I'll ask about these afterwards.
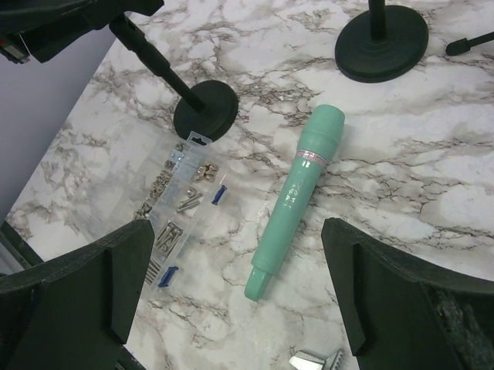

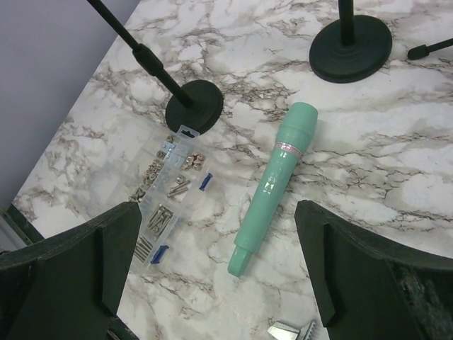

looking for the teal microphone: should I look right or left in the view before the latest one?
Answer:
right
